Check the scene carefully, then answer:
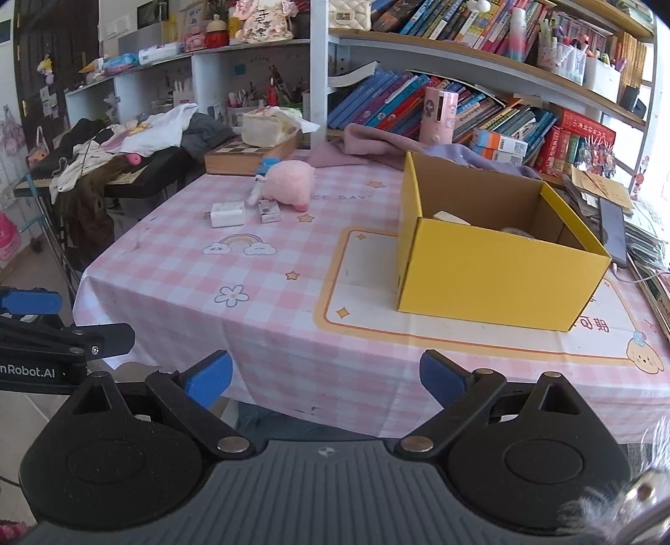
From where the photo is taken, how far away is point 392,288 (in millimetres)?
371

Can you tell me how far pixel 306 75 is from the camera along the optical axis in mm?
880

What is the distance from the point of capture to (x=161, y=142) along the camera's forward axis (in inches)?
27.11

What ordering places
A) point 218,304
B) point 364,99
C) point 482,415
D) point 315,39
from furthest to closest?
point 364,99 → point 315,39 → point 218,304 → point 482,415

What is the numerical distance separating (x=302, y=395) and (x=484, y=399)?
0.340m

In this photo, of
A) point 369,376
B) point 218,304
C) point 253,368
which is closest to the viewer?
point 369,376

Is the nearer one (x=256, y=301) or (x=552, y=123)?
(x=256, y=301)

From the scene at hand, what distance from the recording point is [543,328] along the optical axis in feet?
1.030

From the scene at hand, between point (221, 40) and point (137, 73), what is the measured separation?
50.1 centimetres

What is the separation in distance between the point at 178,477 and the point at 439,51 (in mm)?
899

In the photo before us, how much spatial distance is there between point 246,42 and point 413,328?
2.793ft

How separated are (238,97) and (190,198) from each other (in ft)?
1.828

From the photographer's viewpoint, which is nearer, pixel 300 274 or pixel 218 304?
pixel 218 304

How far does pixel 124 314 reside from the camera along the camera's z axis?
39.4 cm

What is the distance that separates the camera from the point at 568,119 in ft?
1.959

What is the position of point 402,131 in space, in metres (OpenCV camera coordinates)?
(0.214, -0.399, 0.765)

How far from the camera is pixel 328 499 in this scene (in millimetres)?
41

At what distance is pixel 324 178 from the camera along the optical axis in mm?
626

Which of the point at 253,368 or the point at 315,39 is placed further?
the point at 315,39

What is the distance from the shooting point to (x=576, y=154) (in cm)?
67.4

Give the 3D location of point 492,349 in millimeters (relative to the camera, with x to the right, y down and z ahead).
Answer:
(183, 77, 298)

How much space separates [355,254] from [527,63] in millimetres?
735

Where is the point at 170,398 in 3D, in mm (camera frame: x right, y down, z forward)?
(-40, 31, 70)
